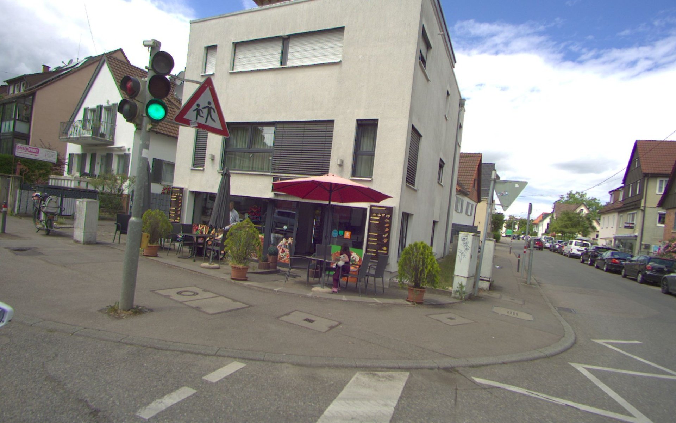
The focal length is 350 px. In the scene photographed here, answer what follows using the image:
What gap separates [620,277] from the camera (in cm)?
1981

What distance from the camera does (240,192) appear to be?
39.0 ft

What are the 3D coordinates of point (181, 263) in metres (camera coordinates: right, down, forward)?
(-3.79, 0.97, 8.33)

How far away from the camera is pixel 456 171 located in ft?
60.8

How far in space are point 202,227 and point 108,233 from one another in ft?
11.1

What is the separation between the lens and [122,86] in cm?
430

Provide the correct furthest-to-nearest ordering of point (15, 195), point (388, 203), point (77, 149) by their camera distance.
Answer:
point (77, 149) → point (15, 195) → point (388, 203)

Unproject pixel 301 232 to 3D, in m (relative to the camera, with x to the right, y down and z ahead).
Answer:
(-1.80, 0.50, 16.28)

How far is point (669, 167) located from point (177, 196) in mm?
41550

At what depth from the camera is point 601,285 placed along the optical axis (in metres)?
14.8

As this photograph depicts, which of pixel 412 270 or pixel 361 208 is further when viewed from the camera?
pixel 361 208

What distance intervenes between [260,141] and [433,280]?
7.95 metres

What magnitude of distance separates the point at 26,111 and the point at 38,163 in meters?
14.7

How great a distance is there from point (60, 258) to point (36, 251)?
95 cm

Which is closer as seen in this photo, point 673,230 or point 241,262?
point 241,262

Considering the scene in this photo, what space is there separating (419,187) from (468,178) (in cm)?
2353

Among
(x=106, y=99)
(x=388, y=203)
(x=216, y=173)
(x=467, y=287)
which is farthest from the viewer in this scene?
(x=106, y=99)

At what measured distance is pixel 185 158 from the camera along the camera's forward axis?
13.1 meters

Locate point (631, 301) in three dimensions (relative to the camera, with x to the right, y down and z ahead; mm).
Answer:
(9461, 2507, 11280)

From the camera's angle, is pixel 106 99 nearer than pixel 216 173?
No

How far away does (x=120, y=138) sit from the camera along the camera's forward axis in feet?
63.7

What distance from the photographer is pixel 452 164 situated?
56.0ft

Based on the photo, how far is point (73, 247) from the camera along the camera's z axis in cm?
878
